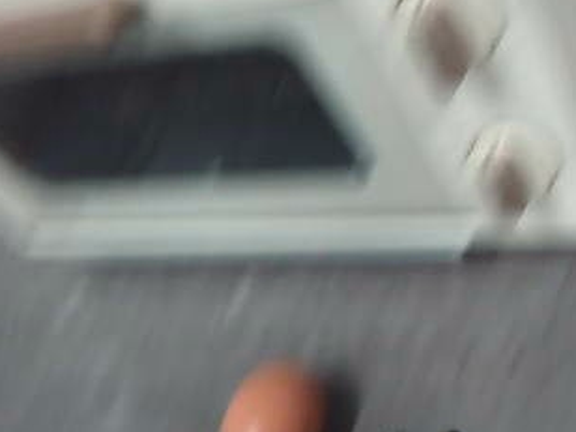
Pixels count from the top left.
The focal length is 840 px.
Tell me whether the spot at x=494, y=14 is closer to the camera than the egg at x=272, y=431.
Yes
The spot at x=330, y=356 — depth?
41.5 cm
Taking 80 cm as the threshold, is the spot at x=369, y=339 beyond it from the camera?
No
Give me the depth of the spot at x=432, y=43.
27.6 cm
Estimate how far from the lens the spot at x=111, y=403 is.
46.6 cm
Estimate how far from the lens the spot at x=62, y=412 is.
47.9 cm
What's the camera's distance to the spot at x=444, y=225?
38.7 cm
